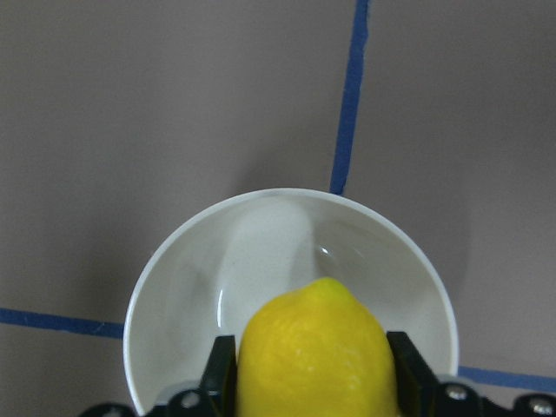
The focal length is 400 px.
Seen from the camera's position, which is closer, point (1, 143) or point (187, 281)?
point (187, 281)

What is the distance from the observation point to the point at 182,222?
0.826 ft

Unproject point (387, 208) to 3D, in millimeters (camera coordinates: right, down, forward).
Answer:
(66, -1, 246)

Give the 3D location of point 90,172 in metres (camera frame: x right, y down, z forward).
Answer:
(-0.116, -0.023, 0.249)

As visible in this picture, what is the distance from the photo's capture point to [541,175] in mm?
242

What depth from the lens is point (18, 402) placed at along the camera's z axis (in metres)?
0.27

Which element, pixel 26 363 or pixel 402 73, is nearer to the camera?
pixel 402 73

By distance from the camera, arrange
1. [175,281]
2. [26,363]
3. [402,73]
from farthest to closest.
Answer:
[26,363] → [402,73] → [175,281]

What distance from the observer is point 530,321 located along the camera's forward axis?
9.90 inches

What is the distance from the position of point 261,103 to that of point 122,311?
158mm

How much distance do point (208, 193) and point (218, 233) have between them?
1.42 inches

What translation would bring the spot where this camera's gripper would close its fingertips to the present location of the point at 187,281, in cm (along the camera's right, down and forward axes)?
(-6.3, -1.8, 6.2)

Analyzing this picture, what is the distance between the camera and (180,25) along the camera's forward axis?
23.7cm

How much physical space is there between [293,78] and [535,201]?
6.47 inches

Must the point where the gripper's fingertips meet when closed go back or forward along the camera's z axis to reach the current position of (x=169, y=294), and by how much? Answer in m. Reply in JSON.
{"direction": "forward", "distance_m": 0.051}

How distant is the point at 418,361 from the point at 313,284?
48 millimetres

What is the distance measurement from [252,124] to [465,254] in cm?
15.3

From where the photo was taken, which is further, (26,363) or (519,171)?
(26,363)

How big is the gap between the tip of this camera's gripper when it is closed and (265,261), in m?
0.09

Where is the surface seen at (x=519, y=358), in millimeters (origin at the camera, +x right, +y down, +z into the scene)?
(152, 94, 254)

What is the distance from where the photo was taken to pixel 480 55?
23.5 cm

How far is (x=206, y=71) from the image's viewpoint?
240mm

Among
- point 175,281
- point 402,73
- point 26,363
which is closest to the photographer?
point 175,281

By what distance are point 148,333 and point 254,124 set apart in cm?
13.0

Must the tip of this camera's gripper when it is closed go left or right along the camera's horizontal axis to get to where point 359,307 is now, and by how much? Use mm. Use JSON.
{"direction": "right", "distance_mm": 18}

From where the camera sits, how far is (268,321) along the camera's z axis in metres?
0.15

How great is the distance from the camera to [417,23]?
234mm
